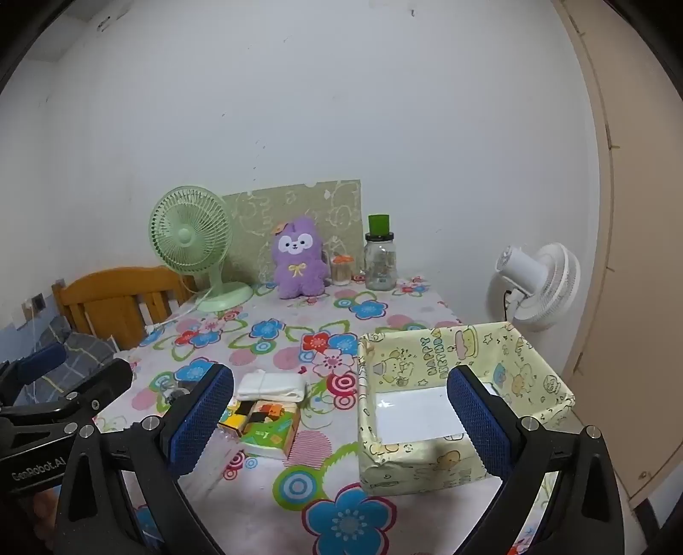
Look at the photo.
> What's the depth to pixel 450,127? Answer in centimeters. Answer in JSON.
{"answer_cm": 62.3}
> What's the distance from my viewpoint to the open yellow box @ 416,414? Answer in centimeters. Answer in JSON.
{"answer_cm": 28.0}
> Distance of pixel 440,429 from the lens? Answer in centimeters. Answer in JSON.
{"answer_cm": 25.6}
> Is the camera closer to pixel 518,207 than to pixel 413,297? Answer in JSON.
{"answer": false}
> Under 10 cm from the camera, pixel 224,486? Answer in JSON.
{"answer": false}
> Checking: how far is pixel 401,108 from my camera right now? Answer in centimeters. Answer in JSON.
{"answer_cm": 60.7}
